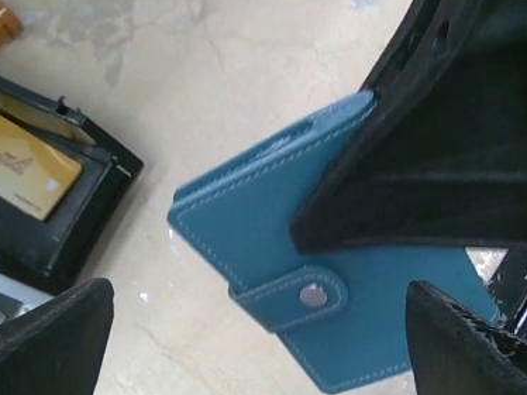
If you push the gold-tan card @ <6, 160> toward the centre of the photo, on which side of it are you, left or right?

left

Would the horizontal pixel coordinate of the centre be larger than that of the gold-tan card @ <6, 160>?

yes

